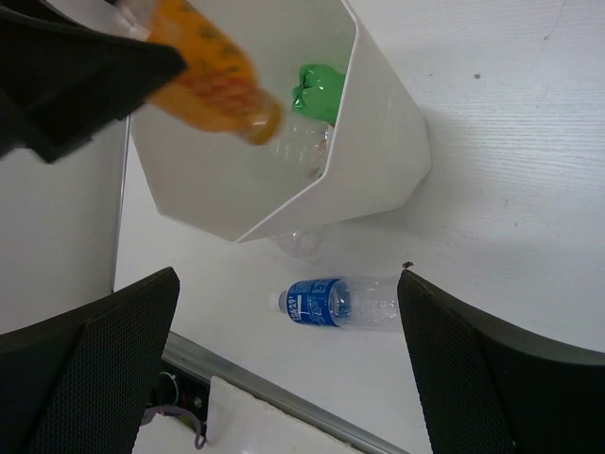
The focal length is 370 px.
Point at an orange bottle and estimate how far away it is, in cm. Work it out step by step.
Pixel: (217, 96)
Endpoints: (160, 107), (226, 36)
Size in pixels = sqrt((226 - 160)^2 + (107 - 36)^2) = 97 px
Real size ≈ 5.9 cm
Distance from the camera = focal length * real size / size in pixels = 370 * 5.9 / 97 = 22.5 cm
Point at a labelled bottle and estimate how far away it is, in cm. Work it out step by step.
Pixel: (355, 303)
Endpoints: (336, 278), (336, 326)
Size in pixels = 326 - 278 = 48 px
Real size ≈ 6.4 cm
Distance from the camera = focal length * real size / size in pixels = 370 * 6.4 / 48 = 49.3 cm
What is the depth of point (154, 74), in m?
0.191
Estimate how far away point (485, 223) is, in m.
0.430
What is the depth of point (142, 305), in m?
0.116
